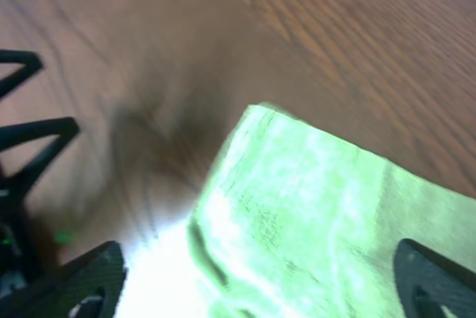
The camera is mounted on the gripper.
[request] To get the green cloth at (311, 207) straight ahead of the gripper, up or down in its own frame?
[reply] Down
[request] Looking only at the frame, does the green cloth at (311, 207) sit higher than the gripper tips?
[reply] Yes
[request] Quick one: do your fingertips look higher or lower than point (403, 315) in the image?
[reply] Higher
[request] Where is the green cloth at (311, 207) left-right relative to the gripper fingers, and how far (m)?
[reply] Right 0.053 metres
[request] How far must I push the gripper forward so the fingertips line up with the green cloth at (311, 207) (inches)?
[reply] About 6.1 inches
